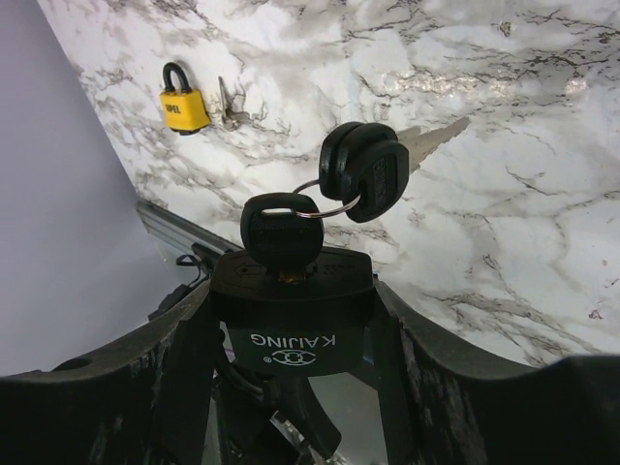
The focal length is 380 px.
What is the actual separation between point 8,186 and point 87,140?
13.6 cm

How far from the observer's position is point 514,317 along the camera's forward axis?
284mm

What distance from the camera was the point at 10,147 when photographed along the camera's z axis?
567 mm

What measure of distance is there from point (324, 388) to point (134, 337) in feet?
1.98

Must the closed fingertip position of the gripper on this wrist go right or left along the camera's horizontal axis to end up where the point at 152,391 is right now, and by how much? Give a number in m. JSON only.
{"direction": "left", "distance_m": 0.026}

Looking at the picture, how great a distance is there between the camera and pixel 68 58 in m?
0.55

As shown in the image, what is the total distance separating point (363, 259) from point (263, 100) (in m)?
0.23

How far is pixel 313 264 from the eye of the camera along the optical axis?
144 millimetres

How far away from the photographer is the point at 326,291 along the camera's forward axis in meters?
0.13

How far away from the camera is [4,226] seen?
0.59 meters

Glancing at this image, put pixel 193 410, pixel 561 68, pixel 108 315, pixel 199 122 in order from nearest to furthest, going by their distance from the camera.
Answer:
pixel 193 410 → pixel 561 68 → pixel 199 122 → pixel 108 315

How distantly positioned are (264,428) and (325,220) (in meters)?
0.19

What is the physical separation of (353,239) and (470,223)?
0.397ft

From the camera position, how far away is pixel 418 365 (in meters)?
0.07

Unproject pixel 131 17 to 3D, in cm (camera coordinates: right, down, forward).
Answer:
(-18.7, -22.4, 38.8)

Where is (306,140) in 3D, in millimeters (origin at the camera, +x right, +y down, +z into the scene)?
(-5, -80, 324)

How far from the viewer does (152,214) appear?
0.71m

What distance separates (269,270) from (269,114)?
0.23 m

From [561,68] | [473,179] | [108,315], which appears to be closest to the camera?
[561,68]

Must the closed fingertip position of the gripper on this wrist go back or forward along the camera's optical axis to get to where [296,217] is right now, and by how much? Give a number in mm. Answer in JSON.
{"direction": "back", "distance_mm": 26}

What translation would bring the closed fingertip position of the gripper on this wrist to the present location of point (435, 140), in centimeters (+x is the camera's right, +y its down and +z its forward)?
(8.5, -8.0, 9.6)

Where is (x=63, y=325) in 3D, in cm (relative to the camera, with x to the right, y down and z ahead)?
(-47.3, 17.2, 71.4)

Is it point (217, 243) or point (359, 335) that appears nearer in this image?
point (359, 335)

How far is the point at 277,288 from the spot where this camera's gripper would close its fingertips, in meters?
0.02

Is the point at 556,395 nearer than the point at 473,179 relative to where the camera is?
Yes

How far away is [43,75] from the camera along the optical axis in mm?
568

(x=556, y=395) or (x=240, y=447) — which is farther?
(x=240, y=447)
